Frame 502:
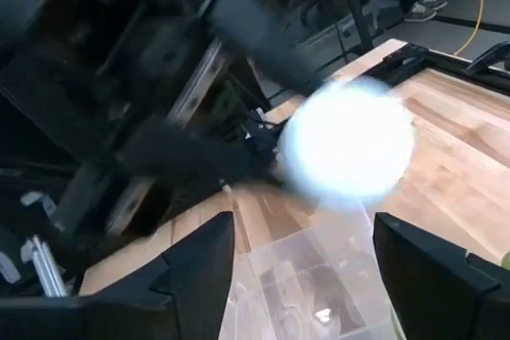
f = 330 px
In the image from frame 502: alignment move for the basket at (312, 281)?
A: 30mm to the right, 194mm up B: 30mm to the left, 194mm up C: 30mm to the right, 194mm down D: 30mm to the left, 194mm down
C
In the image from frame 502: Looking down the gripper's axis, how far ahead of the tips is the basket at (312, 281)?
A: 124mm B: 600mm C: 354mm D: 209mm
D
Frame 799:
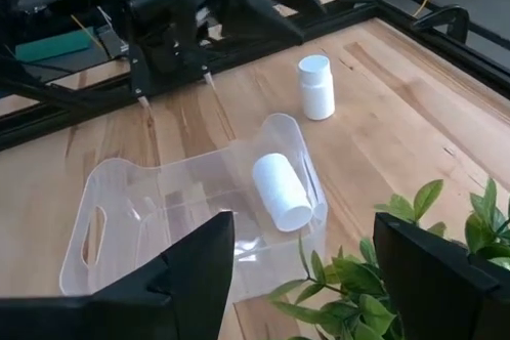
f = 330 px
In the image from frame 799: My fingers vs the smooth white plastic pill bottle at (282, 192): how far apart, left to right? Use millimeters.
6mm to the left
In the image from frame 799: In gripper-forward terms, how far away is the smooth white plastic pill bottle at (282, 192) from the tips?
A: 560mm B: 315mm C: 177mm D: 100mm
C
